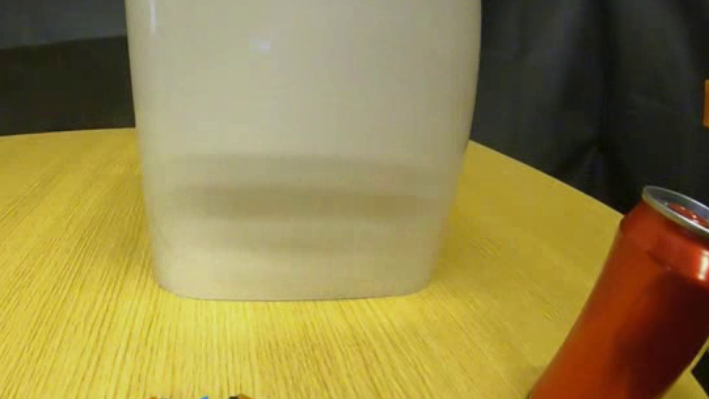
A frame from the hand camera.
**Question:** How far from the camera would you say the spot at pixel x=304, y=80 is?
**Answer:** Roughly 18.0 cm.

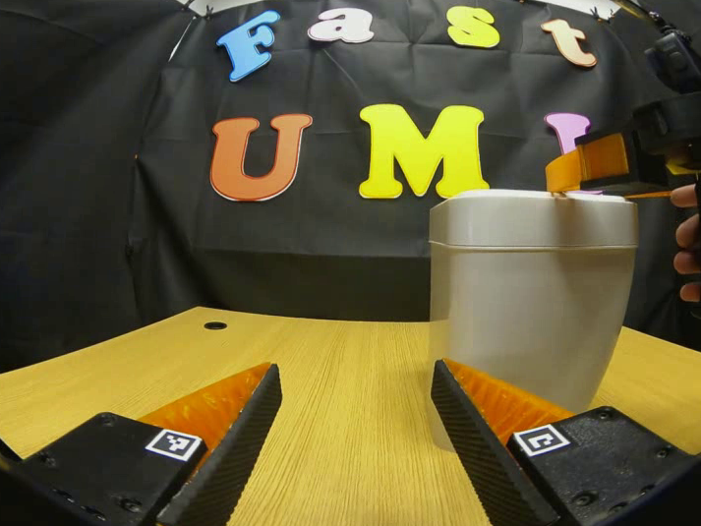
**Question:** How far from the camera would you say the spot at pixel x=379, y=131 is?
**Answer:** Roughly 77.3 cm.

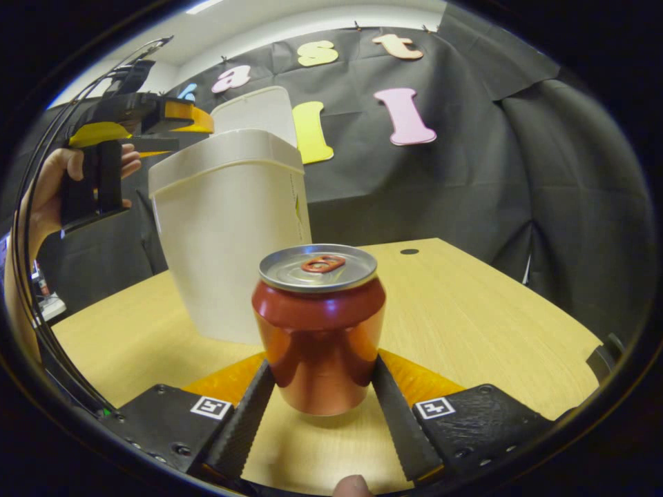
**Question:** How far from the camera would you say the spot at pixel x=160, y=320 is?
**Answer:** Roughly 32.6 cm.

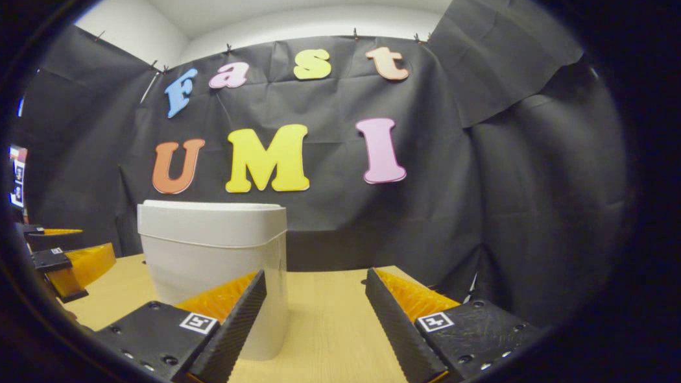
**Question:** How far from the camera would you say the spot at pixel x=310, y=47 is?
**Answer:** Roughly 87.8 cm.

